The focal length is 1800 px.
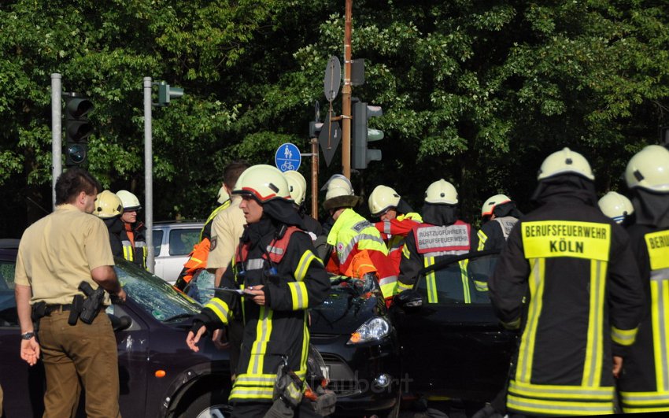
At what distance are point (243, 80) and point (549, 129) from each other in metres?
11.0

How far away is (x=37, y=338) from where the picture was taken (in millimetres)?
10759

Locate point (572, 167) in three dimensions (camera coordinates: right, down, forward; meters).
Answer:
(1.09, -0.19, 8.22)

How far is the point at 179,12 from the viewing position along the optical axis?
45112 mm

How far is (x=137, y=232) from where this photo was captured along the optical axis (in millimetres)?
21550

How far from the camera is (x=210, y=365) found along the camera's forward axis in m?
11.5

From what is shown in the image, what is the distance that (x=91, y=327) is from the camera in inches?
417

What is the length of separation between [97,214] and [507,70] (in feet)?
87.4

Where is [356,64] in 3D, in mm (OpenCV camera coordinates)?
(346, -2236, 27758)

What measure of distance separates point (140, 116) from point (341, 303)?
1090 inches

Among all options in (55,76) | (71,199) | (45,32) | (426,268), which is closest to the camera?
(71,199)

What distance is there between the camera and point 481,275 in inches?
549

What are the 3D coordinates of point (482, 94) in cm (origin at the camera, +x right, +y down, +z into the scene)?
(361, -277, 4369)

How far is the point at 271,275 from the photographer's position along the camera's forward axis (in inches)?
371

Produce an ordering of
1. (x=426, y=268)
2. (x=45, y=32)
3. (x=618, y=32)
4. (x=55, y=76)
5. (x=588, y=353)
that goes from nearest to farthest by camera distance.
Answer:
1. (x=588, y=353)
2. (x=426, y=268)
3. (x=55, y=76)
4. (x=45, y=32)
5. (x=618, y=32)

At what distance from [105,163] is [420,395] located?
1070 inches

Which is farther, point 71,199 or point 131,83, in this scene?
point 131,83

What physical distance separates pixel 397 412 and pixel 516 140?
31364 mm

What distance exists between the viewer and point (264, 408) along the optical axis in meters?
9.30

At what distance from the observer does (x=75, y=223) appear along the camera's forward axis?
10.7 meters

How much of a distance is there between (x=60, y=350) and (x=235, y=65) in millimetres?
40798

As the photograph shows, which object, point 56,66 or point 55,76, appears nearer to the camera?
point 55,76

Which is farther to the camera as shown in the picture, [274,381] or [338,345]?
[338,345]
